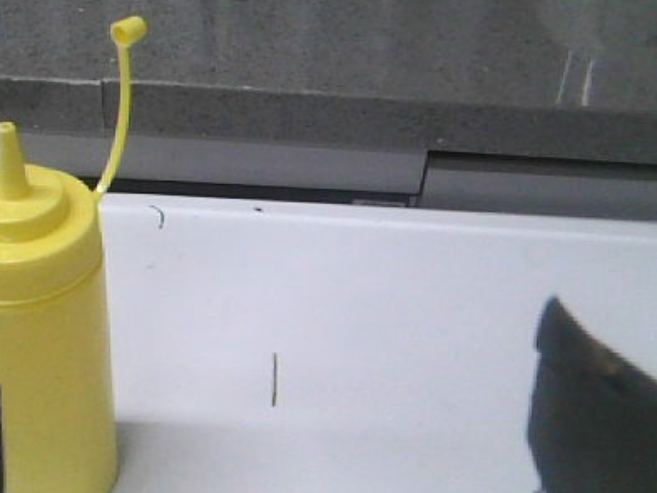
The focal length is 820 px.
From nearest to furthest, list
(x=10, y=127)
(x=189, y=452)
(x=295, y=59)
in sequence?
(x=10, y=127) < (x=189, y=452) < (x=295, y=59)

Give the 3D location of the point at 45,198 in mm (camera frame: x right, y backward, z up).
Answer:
(-105, -297, 18)

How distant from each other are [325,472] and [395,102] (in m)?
0.243

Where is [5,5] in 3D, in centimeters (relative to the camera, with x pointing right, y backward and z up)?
(-24.6, -59.8, 18.3)

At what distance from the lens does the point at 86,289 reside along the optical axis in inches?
12.24

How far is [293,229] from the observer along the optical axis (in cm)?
57.7

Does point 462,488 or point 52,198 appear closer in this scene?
point 52,198

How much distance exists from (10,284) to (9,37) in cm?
33.4

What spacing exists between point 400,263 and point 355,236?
38 mm

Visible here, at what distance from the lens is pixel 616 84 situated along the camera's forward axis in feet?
1.931

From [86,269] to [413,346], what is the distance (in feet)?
0.814

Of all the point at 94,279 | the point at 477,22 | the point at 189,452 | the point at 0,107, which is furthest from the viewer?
the point at 477,22

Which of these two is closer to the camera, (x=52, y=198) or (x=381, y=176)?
(x=52, y=198)

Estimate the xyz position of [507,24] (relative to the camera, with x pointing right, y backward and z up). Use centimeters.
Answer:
(14.0, -65.4, 17.5)

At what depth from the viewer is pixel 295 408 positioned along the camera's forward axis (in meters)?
0.458

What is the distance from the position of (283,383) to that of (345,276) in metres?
0.100

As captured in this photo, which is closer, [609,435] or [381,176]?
[609,435]

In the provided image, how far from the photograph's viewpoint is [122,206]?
1.891ft

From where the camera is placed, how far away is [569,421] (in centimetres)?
10.2

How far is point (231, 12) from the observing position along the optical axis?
2.057 feet

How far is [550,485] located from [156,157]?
0.502 m

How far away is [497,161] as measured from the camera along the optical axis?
0.603 m

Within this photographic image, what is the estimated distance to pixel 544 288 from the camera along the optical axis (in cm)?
55.5
